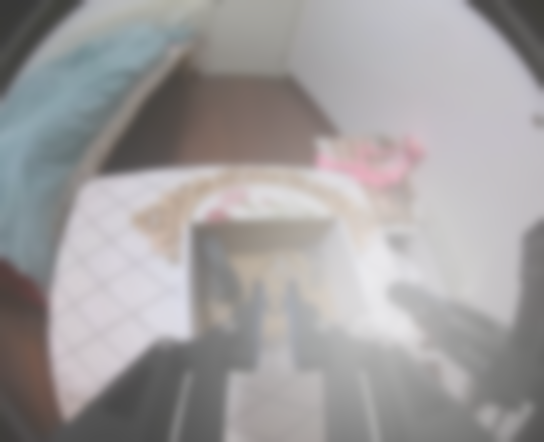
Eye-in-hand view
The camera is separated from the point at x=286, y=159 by 43.1 inches.
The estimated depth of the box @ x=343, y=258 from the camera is 9.4 inches.
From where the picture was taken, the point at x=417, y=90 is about 22.8 inches away.
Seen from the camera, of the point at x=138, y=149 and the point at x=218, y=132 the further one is the point at x=218, y=132.
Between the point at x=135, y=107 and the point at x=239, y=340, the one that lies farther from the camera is the point at x=135, y=107.
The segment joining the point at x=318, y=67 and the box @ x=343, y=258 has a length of 68.7 inches.
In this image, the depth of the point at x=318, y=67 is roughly 50.8 inches.
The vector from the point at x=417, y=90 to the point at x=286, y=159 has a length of 30.7 inches.
